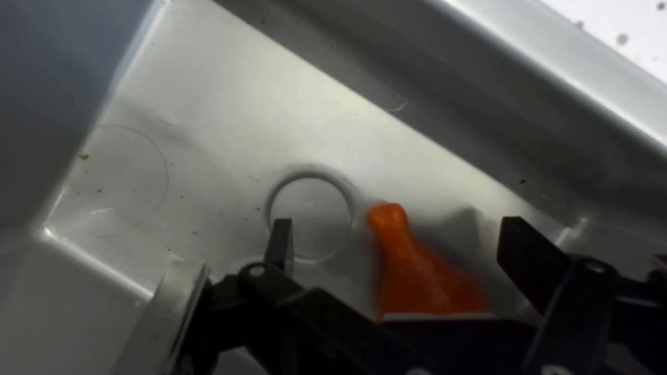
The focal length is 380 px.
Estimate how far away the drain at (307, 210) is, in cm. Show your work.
Physical span ≈ 4.1 cm
Endpoints: (287, 182), (336, 250)
Span in the image = √((336 - 287)² + (250 - 182)²) = 84 px
Distance from the camera = focal length · physical span / span in the image = 380 · 4.1 / 84 = 18.5 cm
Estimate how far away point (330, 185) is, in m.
0.18
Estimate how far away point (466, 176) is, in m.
0.18
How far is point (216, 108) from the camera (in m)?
0.18
